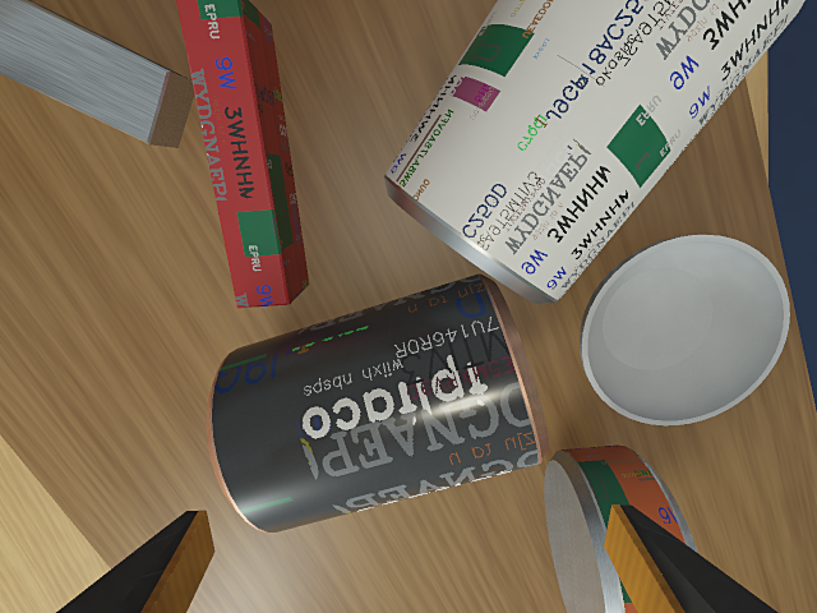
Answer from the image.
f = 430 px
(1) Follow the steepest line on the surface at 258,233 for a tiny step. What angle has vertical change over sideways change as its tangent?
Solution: About 0°
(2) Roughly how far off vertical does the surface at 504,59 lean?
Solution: About 46°
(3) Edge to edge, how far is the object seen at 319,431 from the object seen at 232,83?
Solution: About 0.011 meters
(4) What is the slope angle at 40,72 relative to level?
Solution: About 0°
